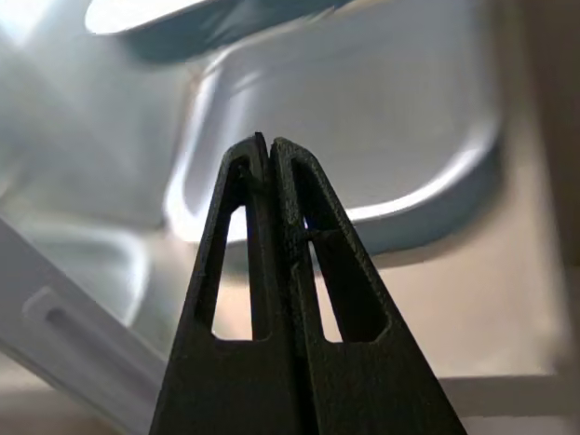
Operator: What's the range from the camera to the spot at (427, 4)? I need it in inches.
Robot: ~29.9 inches.
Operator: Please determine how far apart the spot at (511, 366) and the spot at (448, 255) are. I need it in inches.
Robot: ~4.6 inches.
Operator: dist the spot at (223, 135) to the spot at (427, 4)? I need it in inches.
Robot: ~11.7 inches.
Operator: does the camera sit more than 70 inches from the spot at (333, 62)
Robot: No.
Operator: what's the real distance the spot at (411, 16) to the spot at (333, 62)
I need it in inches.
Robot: ~4.4 inches.
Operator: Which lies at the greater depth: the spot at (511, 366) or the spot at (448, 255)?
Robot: The spot at (448, 255).
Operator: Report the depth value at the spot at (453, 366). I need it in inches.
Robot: ~19.5 inches.
